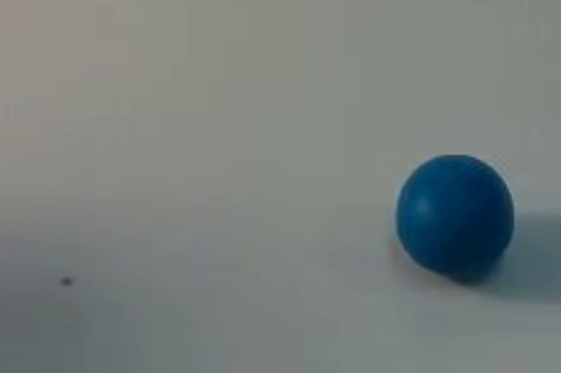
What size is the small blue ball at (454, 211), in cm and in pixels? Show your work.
Real size ≈ 4.4 cm
Edge pixels: (454, 156), (454, 280)
Size in the image = 280 - 156 = 124 px
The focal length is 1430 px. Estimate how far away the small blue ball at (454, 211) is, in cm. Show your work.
Depth = focal length · real size / size in the image = 1430 · 4.4 / 124 = 50.7 cm
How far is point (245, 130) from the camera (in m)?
0.576
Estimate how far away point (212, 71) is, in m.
0.600
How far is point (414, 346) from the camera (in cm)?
50.0
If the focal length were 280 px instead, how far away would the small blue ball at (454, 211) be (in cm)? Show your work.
Depth = focal length · real size / size in the image = 280 · 4.4 / 124 = 9.9 cm
